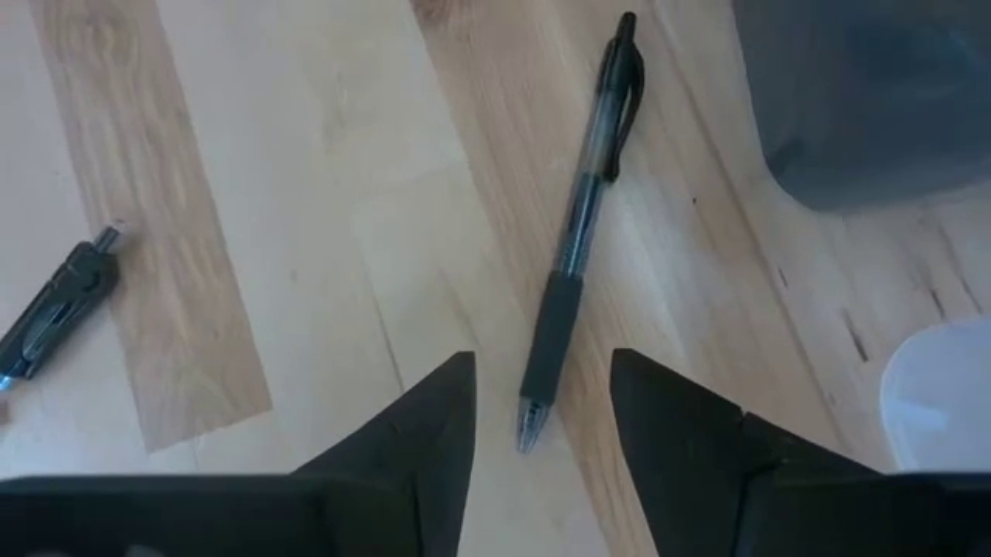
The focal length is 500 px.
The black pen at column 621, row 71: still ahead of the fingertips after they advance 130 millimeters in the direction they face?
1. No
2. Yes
1.
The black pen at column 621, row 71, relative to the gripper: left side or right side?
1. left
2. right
2.
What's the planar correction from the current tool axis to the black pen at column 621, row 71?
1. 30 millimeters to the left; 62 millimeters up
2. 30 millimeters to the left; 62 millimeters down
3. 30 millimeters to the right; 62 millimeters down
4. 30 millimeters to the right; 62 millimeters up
4.
